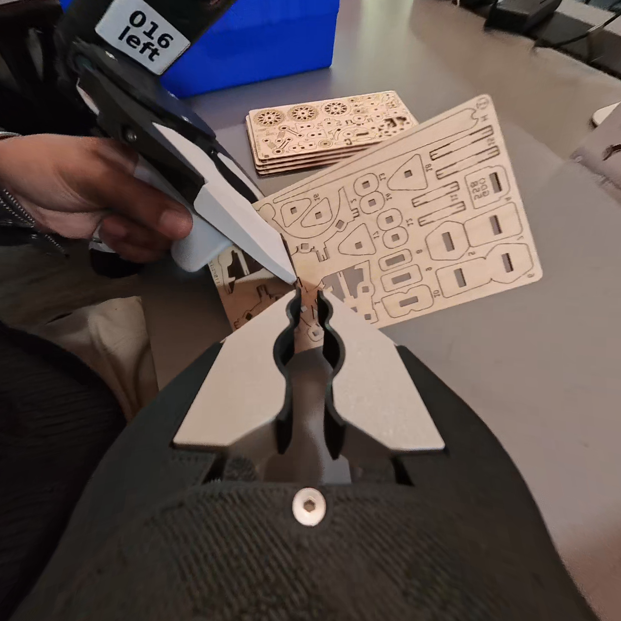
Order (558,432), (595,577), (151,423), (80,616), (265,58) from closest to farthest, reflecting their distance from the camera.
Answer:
(80,616), (151,423), (595,577), (558,432), (265,58)

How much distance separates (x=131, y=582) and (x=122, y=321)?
1.015 ft

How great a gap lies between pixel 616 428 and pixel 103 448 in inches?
12.38

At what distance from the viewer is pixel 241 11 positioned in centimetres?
29.7

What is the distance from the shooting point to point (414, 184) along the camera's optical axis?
0.425ft

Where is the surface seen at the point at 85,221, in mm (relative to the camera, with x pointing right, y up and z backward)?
(-146, 57, -180)

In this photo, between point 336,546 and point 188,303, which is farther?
point 188,303

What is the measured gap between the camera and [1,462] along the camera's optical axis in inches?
5.86

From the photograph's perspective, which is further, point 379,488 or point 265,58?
point 265,58

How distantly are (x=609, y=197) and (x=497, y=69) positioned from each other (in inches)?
9.69

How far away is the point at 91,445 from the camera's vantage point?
183 mm

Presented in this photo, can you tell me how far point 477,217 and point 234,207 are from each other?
11.6 centimetres

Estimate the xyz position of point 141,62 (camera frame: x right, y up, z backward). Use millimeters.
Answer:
(-102, 149, -170)

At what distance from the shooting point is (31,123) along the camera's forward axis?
73.9 centimetres

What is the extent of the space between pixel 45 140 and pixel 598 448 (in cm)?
34.5

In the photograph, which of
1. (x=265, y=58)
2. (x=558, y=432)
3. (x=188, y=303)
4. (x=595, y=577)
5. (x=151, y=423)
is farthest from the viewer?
(x=265, y=58)

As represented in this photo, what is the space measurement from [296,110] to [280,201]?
0.214 m

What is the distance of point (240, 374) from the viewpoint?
0.269 ft

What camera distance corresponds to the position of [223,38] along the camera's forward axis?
31.1cm

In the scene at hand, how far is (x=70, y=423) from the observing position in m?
0.183

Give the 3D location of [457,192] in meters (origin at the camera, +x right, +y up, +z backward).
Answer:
(0.067, 0.053, -0.126)

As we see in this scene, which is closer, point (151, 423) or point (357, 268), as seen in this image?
point (151, 423)

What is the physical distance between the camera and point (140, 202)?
5.86 inches
